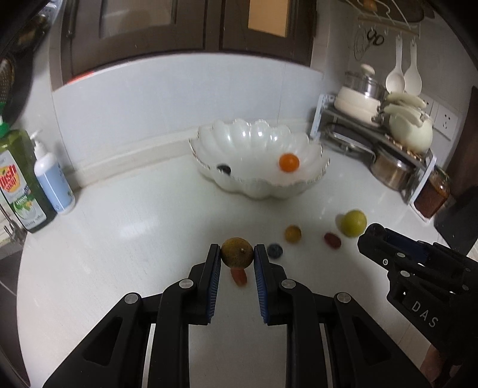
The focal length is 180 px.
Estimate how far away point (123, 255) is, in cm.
22.7
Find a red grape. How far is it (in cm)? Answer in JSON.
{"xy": [332, 240], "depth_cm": 25.9}
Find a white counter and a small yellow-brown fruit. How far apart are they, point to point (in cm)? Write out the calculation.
White counter: at (119, 239), depth: about 24.7 cm
Small yellow-brown fruit: at (293, 233), depth: about 25.7 cm
Gap in the image plane: about 26.8 cm
Depth gap = 25.7 - 24.7 = 1.0 cm
Distance = sqrt(gap in the image plane^2 + depth gap^2) = sqrt(26.8^2 + 1.0^2) = 26.8 cm
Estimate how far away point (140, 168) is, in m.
0.389
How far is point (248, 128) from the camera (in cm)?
45.5
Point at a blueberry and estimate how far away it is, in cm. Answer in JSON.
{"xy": [275, 251], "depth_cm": 24.2}
